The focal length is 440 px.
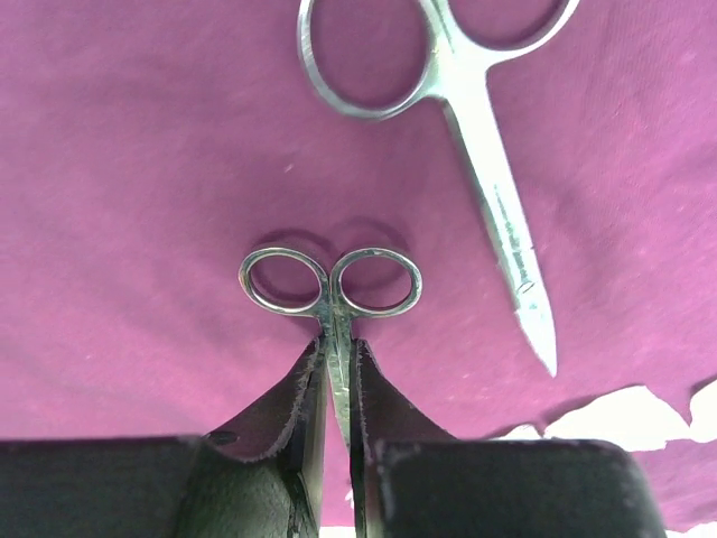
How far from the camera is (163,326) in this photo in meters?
0.146

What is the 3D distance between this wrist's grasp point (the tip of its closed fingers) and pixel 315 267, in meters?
0.036

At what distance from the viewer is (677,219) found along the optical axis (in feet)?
0.399

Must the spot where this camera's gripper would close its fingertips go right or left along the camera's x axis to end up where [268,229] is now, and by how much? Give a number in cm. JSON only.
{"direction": "left", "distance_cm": 1.8}

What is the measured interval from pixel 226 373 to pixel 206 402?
2.5 centimetres

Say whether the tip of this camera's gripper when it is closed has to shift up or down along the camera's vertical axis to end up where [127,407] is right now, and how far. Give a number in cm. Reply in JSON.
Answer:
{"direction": "down", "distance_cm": 3.2}

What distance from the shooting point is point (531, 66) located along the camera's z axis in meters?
0.091

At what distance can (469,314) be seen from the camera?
149mm

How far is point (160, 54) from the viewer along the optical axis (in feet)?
0.283

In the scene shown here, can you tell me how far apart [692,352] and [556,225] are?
100 millimetres

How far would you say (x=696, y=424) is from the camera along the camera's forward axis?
21.5cm

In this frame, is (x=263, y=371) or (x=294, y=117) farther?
(x=263, y=371)

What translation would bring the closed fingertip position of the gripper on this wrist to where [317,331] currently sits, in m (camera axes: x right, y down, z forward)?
(-0.008, -0.004, 0.001)

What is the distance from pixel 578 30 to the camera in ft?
0.283

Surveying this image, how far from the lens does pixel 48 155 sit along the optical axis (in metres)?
0.101

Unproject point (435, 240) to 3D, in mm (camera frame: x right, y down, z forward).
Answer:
(20, -9, 125)

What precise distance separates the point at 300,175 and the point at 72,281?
0.262 ft

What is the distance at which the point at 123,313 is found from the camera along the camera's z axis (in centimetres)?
14.0

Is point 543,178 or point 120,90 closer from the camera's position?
point 120,90

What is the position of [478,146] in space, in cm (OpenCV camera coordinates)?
(2.7, -3.0, 10.3)

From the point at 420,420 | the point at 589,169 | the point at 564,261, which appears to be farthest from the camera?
the point at 564,261

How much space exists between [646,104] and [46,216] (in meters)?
0.150

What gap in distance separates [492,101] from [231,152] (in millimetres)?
61

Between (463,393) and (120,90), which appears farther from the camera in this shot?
(463,393)

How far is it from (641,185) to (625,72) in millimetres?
33

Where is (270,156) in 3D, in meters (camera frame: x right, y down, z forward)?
(-0.023, -0.028, 0.103)

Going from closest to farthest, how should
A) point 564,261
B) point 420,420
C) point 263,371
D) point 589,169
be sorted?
point 420,420 < point 589,169 < point 564,261 < point 263,371
